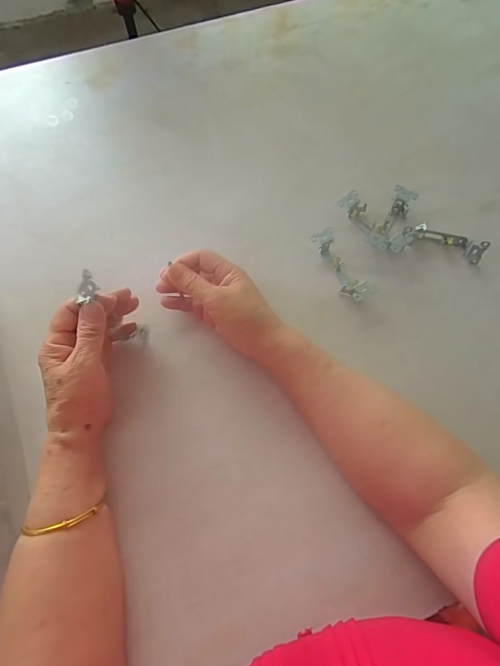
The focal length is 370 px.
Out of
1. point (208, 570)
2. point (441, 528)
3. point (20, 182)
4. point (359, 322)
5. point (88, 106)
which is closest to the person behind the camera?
point (441, 528)

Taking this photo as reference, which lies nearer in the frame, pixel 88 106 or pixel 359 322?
pixel 359 322

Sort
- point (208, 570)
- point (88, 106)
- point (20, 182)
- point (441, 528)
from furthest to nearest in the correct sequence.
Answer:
point (88, 106), point (20, 182), point (208, 570), point (441, 528)

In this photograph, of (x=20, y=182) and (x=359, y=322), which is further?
(x=20, y=182)

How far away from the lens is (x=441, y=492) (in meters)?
0.306

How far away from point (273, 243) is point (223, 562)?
1.215 ft

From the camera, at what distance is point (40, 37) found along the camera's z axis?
191.3 centimetres

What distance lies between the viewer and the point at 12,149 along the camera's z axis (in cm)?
53.6

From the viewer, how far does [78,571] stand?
0.992ft

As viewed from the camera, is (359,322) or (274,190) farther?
(274,190)

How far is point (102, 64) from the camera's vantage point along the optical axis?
607 mm

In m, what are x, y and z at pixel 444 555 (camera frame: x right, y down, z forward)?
(0.159, 0.182, 0.299)

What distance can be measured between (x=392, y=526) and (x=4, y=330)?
0.481 meters

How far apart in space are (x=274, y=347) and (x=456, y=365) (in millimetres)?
240

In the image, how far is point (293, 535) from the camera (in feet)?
1.181

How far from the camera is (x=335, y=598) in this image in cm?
34.1

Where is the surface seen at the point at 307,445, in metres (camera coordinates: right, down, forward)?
(0.060, 0.117, 0.377)

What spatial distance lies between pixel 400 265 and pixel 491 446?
239 mm

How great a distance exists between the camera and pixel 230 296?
0.360 meters

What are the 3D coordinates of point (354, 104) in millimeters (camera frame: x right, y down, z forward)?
(173, -376, 601)

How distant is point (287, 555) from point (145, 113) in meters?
0.627

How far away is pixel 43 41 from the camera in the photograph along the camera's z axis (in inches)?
75.80

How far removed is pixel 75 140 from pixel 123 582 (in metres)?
0.578
